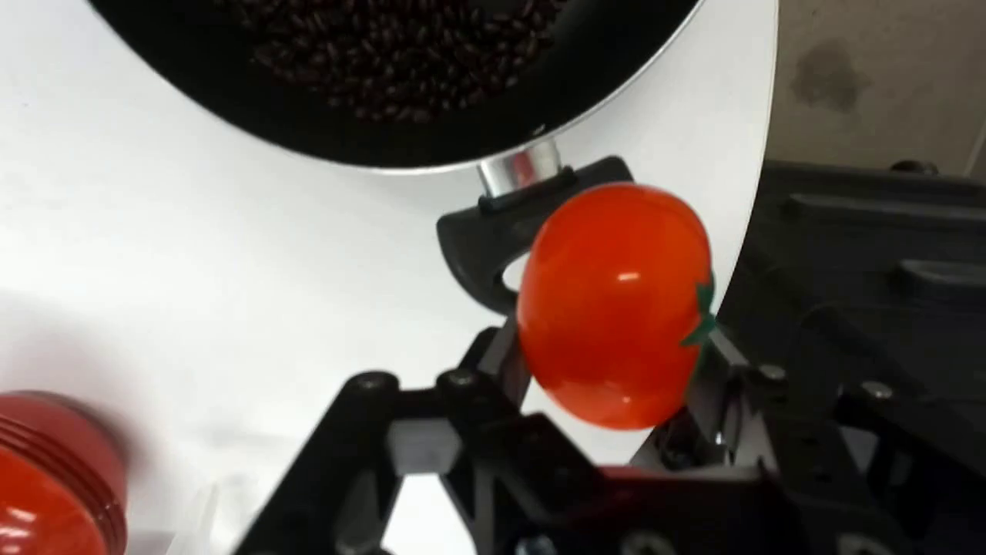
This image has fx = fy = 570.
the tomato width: 4.5 cm
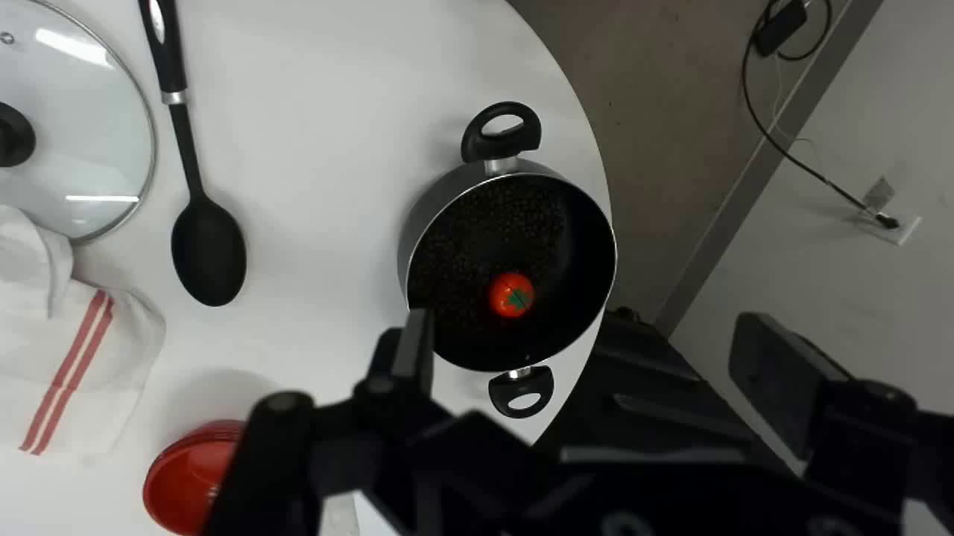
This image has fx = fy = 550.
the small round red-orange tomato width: 5.9 cm
